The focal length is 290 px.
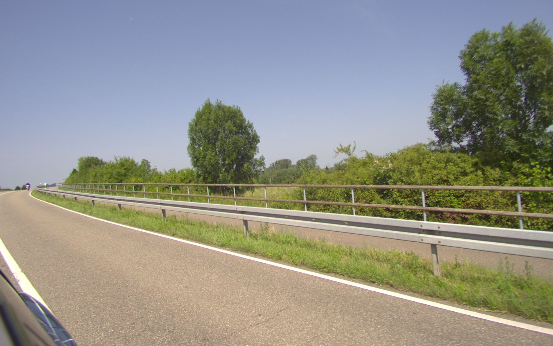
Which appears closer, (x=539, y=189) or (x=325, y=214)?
(x=539, y=189)

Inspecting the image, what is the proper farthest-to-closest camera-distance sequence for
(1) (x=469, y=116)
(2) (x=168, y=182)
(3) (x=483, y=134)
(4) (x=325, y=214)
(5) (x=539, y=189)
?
1. (2) (x=168, y=182)
2. (4) (x=325, y=214)
3. (3) (x=483, y=134)
4. (1) (x=469, y=116)
5. (5) (x=539, y=189)

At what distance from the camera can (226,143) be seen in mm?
16837

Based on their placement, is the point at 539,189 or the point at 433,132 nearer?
the point at 539,189

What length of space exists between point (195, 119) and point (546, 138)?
617 inches

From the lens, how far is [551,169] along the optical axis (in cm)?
669

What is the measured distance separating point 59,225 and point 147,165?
802 inches

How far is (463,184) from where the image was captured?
7.90 m

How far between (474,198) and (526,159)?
1652mm

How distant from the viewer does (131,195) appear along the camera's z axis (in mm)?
21287

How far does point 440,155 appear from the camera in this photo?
28.7ft

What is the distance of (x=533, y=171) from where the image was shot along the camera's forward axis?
23.4ft

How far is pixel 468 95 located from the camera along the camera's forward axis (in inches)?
320

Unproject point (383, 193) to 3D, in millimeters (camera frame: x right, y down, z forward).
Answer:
(3710, 685, 9587)

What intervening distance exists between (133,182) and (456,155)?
2304 cm

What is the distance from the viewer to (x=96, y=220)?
12017 millimetres

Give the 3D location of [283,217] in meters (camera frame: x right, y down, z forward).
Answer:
(0.43, 1.69, 10.93)

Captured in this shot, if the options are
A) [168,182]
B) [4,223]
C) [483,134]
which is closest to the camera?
[483,134]

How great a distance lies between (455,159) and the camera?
822cm

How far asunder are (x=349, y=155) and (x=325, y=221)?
370cm

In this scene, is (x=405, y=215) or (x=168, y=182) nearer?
(x=405, y=215)

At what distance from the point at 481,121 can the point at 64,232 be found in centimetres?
1278

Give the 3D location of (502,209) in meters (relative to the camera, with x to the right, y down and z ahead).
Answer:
(5.94, 0.94, 7.41)
